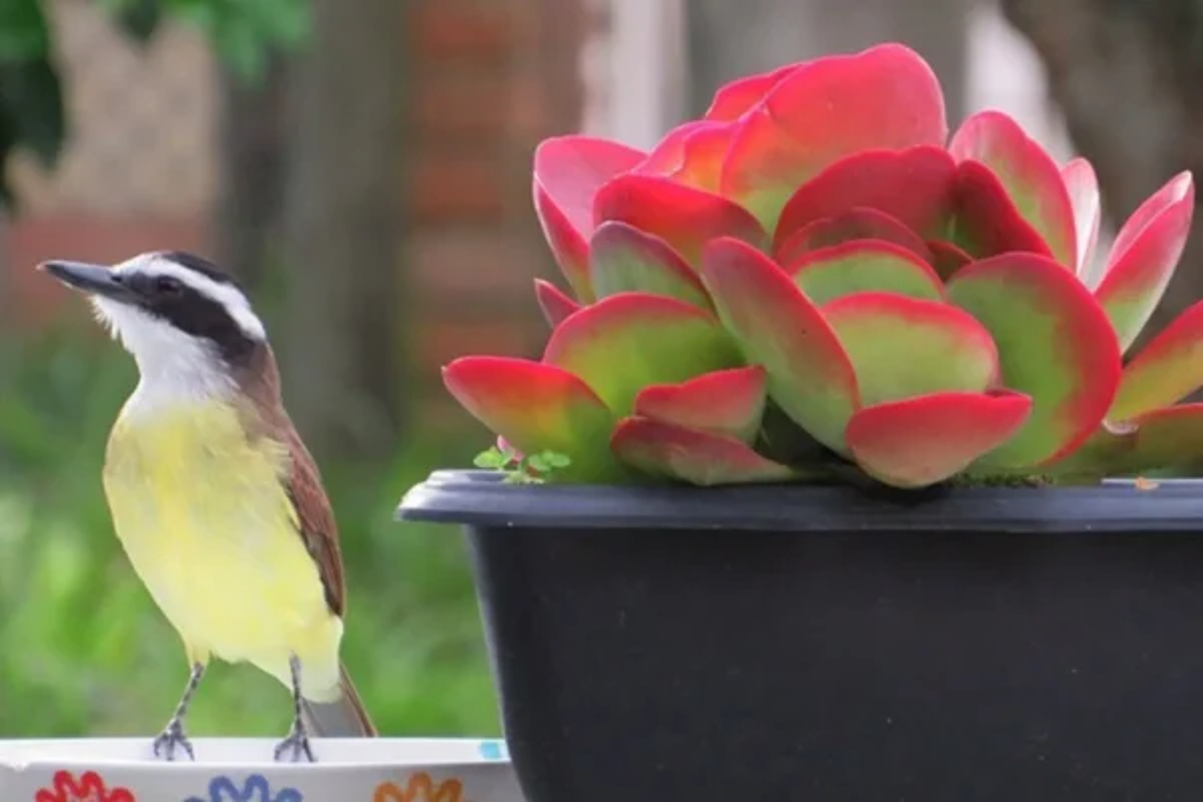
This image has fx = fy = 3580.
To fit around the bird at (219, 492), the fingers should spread 7.1 cm.
